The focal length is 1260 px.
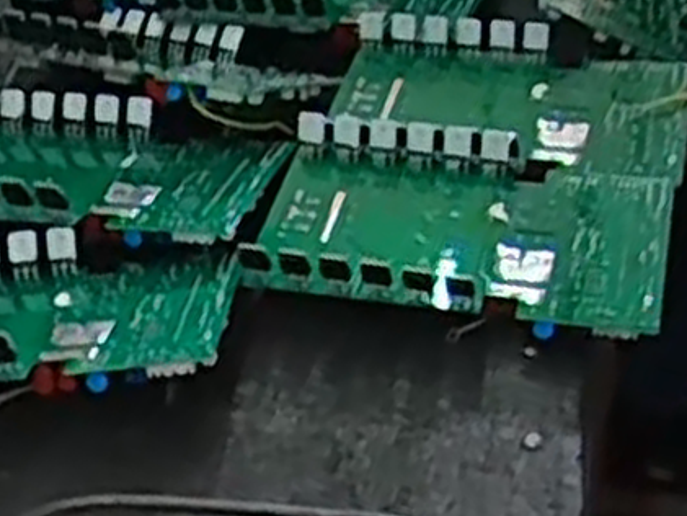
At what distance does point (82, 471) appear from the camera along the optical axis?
660mm

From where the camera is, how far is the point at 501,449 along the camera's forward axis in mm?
627

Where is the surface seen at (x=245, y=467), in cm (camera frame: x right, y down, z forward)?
(-5.0, 10.7, 64.6)

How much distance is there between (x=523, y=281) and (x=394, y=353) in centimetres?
8.0

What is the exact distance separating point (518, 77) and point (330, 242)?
20.1 cm

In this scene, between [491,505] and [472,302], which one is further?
[472,302]

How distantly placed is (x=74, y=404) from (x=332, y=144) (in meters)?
0.220

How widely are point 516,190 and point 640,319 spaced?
0.125 metres

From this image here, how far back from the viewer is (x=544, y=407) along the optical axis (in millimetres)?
647

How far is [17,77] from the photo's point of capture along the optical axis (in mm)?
866

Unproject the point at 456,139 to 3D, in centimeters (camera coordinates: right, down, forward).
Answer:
(6.6, -6.9, 73.9)

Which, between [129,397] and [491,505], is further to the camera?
[129,397]

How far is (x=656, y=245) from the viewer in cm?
68.6

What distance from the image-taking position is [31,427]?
683mm

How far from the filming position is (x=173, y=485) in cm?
64.4

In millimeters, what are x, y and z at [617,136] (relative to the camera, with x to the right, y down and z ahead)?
(167, -74, 763)

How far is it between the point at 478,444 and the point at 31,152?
0.381m

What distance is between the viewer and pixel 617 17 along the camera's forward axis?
2.698 ft

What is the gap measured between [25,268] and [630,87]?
15.08 inches

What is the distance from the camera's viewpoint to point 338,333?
691 mm

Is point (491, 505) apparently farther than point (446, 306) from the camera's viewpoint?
No
